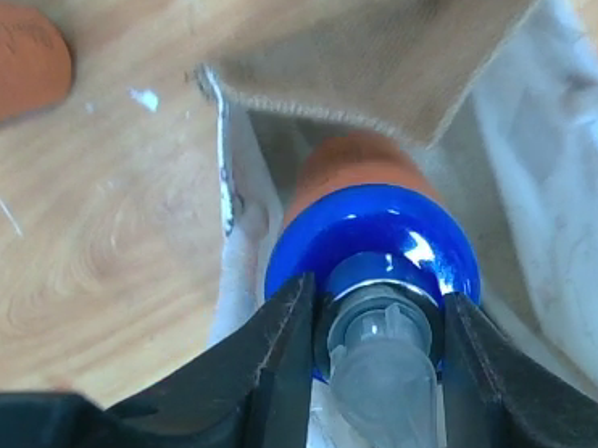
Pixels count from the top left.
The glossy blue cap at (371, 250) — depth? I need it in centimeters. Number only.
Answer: 16.9
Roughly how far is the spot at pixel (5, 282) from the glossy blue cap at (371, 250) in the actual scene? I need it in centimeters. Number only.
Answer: 25.4
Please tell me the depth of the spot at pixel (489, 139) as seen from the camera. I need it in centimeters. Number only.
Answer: 33.1
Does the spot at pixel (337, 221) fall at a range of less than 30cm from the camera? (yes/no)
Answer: Yes
